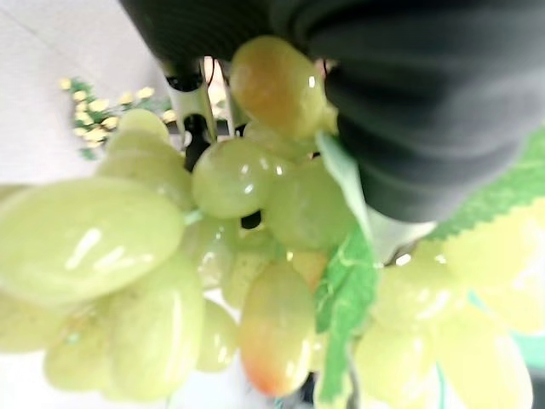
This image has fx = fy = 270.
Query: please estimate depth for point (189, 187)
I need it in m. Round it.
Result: approximately 0.10 m
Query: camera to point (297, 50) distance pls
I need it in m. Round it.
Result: approximately 0.09 m
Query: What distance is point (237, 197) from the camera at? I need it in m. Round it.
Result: approximately 0.09 m
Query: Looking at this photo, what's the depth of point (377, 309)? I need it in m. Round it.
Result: approximately 0.09 m
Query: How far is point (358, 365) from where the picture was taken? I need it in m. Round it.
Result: approximately 0.10 m
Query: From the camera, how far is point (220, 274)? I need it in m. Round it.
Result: approximately 0.11 m
